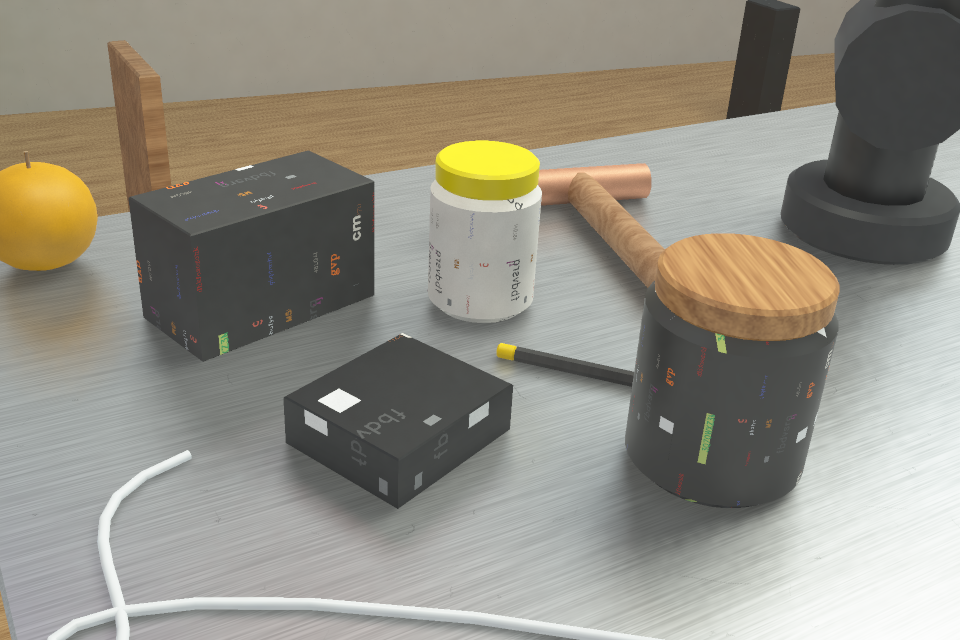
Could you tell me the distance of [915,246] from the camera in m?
0.708

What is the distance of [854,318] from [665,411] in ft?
0.786

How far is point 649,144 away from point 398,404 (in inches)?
19.58

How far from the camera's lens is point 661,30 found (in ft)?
12.223

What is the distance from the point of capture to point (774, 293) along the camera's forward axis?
0.440 m

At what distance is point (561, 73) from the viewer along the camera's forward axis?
11.965 feet

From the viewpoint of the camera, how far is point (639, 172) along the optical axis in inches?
30.78

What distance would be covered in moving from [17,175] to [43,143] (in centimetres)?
241.0

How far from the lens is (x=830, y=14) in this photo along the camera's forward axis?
3.985 meters

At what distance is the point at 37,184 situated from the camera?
61.6 cm

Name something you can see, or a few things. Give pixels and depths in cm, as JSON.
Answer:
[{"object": "box", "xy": [253, 251], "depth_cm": 56.1}]

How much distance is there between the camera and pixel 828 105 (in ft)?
3.395

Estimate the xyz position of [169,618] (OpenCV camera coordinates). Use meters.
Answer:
(-0.121, 0.116, 0.404)

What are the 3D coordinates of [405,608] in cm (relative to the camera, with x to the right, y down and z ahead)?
(-2.9, 11.3, 40.8)

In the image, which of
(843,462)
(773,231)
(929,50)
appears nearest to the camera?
(843,462)

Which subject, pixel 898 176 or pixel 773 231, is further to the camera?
pixel 773 231

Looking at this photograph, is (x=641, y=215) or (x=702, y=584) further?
(x=641, y=215)

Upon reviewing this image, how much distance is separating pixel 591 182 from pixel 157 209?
0.326m
